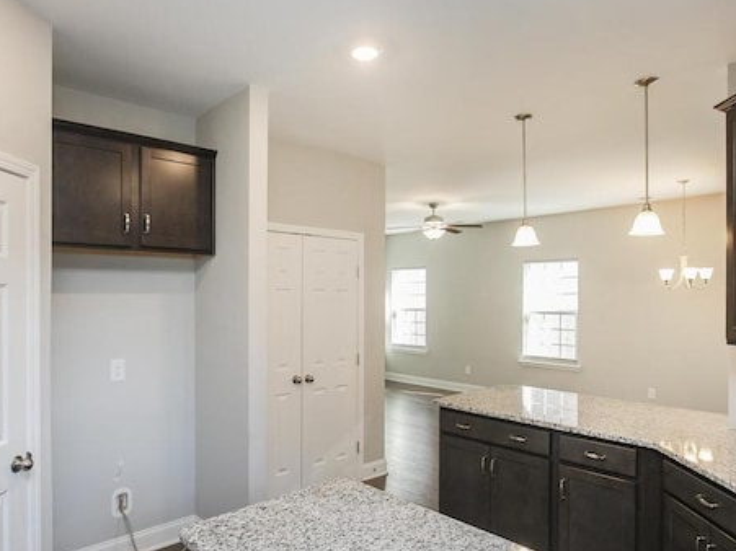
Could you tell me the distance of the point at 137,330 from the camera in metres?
3.18

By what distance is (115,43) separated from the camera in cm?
248

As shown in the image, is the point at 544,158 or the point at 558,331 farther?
the point at 558,331

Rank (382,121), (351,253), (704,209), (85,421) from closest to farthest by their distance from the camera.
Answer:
(85,421), (382,121), (351,253), (704,209)

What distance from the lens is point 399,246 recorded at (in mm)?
9705

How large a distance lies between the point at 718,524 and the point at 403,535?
1351mm

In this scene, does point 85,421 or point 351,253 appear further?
point 351,253

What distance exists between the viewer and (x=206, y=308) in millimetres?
3276

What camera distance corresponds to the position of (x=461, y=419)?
3.10 metres

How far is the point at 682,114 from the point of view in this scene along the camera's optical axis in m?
3.50

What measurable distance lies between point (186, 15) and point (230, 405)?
2.02 metres

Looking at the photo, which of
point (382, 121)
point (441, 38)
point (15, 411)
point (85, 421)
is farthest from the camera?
point (382, 121)

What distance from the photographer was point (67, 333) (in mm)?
2910

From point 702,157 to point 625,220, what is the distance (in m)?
2.26

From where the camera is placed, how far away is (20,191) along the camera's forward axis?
2.08 m

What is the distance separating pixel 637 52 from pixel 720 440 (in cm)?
189

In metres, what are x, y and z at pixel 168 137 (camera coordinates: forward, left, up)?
(3.37, 1.28, 0.88)

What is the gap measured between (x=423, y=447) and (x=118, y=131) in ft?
13.8

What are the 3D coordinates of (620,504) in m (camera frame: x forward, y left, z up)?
(2.45, -1.21, -1.10)

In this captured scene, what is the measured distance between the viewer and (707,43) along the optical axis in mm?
2508

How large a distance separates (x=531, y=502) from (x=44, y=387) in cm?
246

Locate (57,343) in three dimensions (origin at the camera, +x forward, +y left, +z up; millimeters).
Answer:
(2869, 1737, -382)

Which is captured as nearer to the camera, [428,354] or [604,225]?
[604,225]
